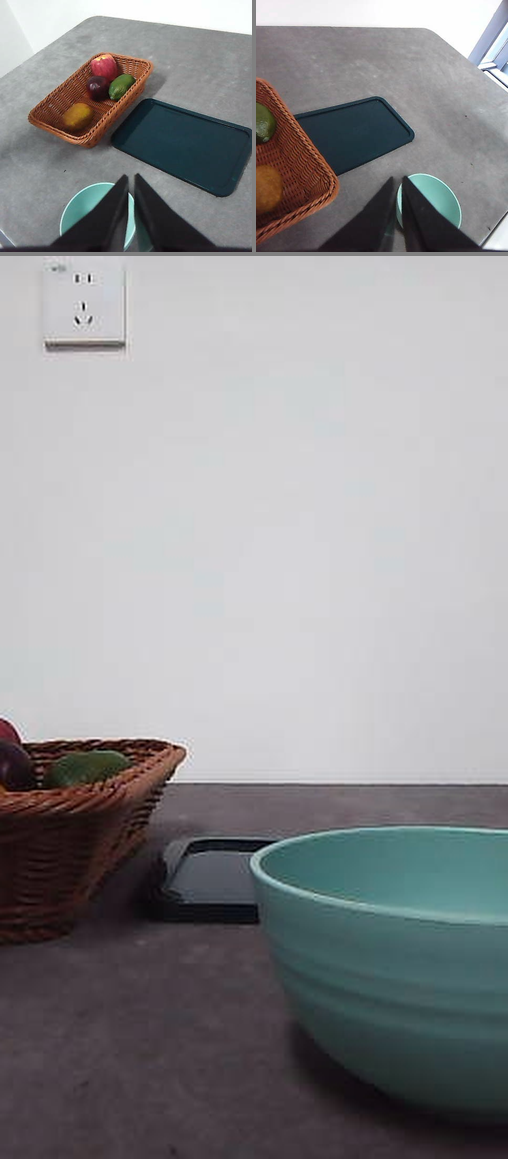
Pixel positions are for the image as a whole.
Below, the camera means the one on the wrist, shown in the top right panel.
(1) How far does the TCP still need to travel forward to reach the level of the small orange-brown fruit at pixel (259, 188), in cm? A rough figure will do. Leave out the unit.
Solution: 17
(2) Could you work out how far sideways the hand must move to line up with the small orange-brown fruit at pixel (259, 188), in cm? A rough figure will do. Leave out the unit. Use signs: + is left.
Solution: 19
